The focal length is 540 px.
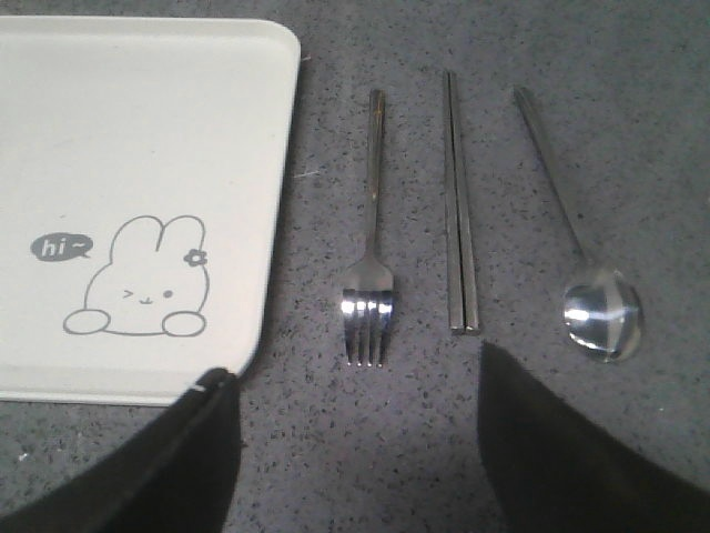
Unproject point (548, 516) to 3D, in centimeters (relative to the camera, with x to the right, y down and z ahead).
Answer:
(3.0, 3.9, 8.3)

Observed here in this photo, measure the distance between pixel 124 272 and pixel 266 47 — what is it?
18.6cm

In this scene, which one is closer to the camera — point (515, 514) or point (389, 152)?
point (515, 514)

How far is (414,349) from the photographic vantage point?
0.834ft

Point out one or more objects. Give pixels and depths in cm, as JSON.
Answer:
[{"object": "chopsticks", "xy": [458, 212], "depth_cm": 29.5}, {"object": "spoon", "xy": [598, 311], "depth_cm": 26.1}, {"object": "fork", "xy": [372, 223], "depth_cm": 29.1}]

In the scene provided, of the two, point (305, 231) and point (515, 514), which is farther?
point (305, 231)

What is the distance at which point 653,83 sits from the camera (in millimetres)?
350

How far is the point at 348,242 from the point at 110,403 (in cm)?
13.4

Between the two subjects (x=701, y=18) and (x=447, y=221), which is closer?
(x=447, y=221)

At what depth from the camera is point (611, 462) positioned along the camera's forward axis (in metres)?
0.075

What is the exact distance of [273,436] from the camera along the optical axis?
23.4 centimetres

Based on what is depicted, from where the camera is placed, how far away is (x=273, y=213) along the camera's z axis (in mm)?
286

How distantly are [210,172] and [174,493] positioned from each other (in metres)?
0.254

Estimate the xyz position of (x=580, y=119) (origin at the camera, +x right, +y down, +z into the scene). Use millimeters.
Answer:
(139, -82, 334)

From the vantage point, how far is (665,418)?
235 mm

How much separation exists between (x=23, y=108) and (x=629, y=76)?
1.263 feet

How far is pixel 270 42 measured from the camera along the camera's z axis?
1.221 ft

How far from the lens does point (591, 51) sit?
36.9 cm
